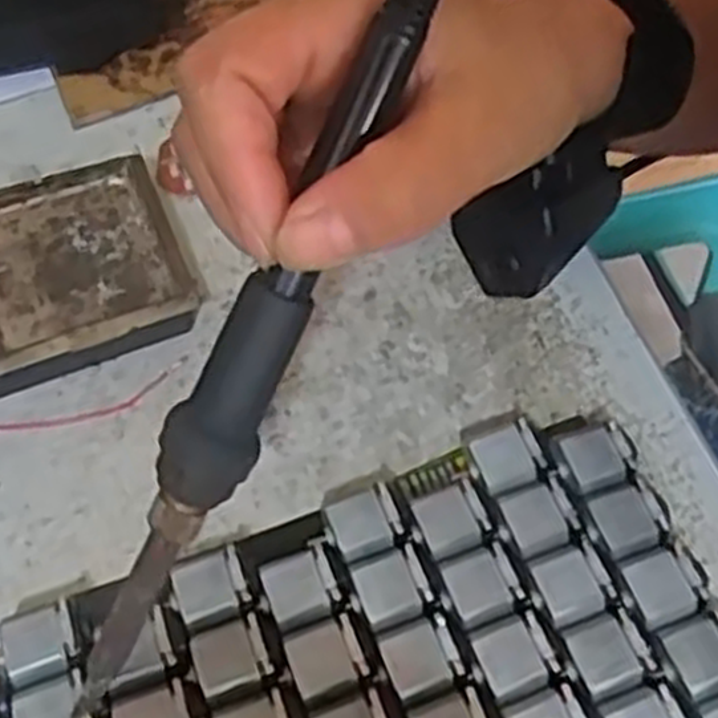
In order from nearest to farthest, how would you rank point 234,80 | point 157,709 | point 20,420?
point 234,80, point 157,709, point 20,420

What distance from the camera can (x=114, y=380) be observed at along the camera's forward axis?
335 millimetres

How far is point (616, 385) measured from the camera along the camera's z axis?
0.341 metres

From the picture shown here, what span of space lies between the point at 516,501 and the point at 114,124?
0.207 meters

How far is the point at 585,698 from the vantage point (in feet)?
0.918

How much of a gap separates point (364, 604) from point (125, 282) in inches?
5.21

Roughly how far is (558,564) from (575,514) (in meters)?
0.015

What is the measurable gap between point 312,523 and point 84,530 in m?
0.068

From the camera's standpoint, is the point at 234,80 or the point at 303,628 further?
the point at 303,628

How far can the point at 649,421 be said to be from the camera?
33.5 cm

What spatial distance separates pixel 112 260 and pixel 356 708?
0.533 feet

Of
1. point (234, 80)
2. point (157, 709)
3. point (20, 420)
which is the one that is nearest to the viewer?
point (234, 80)

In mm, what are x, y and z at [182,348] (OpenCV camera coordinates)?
(-58, -4, 339)

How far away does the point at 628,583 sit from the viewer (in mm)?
296

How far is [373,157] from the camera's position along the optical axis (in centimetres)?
21.7

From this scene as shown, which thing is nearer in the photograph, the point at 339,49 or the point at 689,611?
the point at 339,49

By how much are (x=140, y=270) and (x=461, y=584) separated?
146 millimetres

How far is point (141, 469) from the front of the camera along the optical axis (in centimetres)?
32.1

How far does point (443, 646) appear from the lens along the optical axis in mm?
283

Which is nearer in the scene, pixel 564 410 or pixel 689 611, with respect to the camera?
pixel 689 611

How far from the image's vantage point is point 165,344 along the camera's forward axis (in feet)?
1.112

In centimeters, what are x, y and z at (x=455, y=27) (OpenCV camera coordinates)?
(2.2, -7.6, 23.1)

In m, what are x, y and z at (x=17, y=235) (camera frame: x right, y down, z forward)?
(-0.117, -0.042, 0.346)
